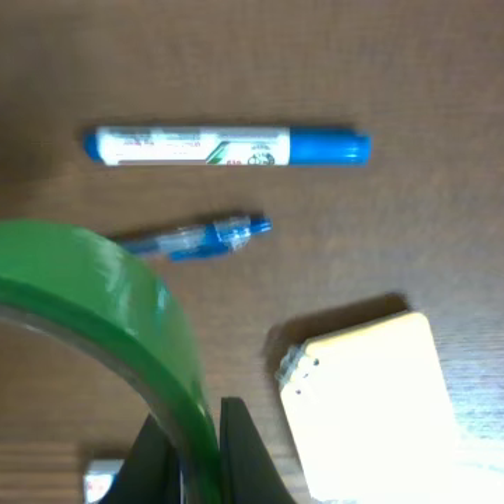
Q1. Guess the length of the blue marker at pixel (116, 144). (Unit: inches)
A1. 5.6

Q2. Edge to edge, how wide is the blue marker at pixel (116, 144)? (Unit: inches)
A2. 0.7

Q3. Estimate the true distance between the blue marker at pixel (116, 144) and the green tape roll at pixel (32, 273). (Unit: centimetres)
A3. 16.2

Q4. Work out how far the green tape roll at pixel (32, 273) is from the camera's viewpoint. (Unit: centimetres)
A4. 7.6

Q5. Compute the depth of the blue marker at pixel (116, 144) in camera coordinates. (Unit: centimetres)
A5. 22.7

